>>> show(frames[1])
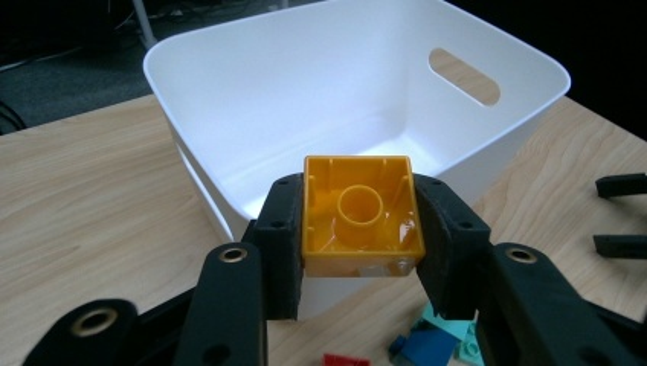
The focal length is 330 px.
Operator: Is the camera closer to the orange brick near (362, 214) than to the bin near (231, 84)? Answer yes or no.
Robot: Yes.
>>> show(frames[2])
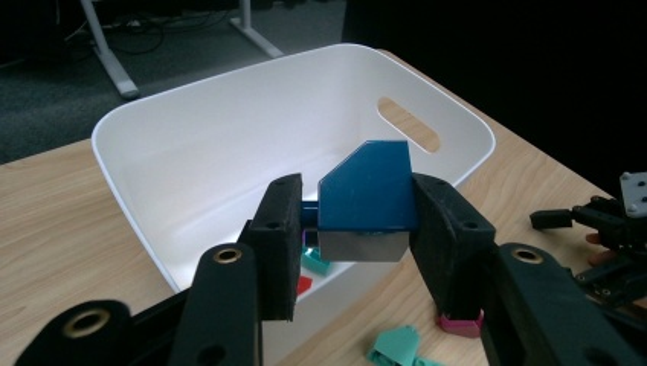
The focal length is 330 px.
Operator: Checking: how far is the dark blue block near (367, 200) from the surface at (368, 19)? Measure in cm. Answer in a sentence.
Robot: It comes to 124.0 cm.
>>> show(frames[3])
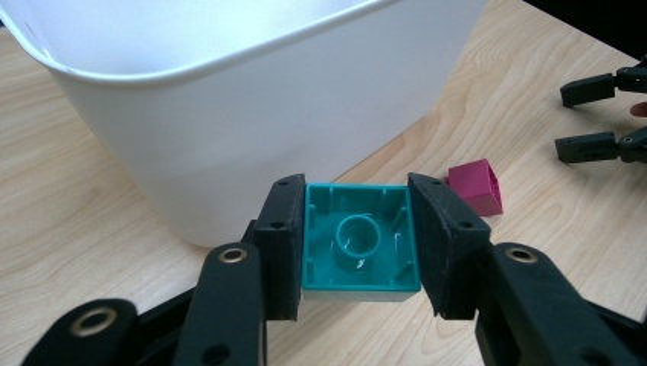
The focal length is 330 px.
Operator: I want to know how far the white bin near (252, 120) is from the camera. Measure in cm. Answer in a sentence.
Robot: The depth is 13.3 cm.
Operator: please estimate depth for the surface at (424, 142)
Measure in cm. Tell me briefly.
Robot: Around 29.0 cm.
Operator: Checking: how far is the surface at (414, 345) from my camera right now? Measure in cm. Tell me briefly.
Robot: 19.8 cm or so.
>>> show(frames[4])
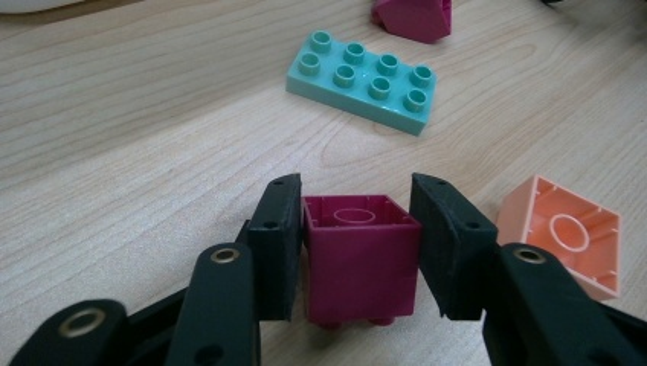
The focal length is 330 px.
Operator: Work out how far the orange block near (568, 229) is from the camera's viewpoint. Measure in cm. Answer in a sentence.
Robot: It's roughly 11.1 cm from the lens.
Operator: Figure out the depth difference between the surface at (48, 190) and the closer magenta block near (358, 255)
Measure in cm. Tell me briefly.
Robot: About 3.2 cm further away.
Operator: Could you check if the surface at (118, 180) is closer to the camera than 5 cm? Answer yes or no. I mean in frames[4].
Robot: No.
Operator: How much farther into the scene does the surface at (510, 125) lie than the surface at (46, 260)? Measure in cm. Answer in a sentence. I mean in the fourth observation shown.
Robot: The gap is 5.6 cm.
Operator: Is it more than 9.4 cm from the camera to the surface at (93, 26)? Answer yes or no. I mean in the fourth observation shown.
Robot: Yes.
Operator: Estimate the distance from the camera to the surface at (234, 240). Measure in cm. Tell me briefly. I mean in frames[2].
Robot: Roughly 32.7 cm.
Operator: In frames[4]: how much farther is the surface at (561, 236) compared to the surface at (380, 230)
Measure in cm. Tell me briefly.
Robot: by 3.1 cm
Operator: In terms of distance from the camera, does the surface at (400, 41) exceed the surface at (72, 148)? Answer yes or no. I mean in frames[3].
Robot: No.
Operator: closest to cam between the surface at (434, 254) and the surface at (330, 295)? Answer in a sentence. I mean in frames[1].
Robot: I'd say the surface at (434, 254).
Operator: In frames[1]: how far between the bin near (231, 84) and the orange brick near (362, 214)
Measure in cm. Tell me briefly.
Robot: Estimated: 20.3 cm.
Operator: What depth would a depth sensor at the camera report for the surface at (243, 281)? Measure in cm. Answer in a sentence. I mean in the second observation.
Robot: I'd estimate 6.2 cm.
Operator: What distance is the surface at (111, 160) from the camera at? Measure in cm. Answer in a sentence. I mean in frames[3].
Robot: The depth is 25.1 cm.
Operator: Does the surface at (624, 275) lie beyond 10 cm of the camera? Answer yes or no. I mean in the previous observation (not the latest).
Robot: Yes.
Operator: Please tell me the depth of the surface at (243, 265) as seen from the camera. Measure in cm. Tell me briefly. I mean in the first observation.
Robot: Maybe 6.5 cm.
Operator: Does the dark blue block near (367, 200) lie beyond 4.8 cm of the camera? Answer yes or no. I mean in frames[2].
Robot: Yes.
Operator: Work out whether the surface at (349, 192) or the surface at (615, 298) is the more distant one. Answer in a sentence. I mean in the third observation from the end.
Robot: The surface at (615, 298) is the farther one.
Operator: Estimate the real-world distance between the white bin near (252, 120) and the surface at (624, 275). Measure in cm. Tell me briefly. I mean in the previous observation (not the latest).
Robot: Straight line: 28.1 cm.
